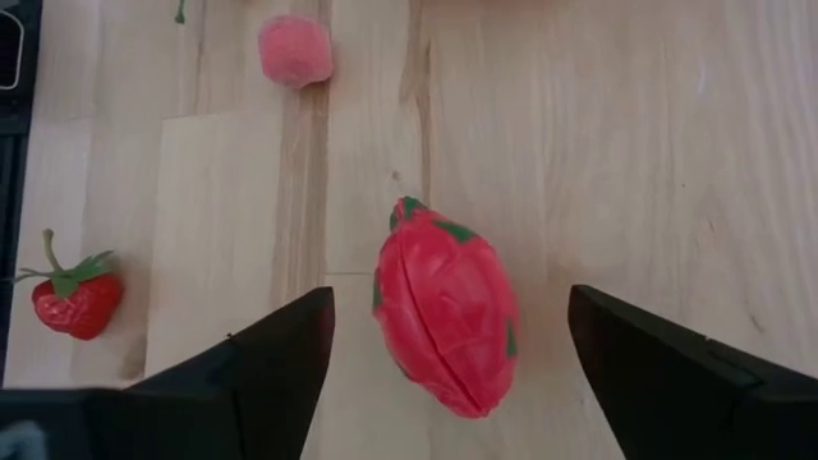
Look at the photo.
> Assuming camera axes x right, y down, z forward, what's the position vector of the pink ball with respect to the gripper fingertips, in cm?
-5.9, -10.1, 6.5
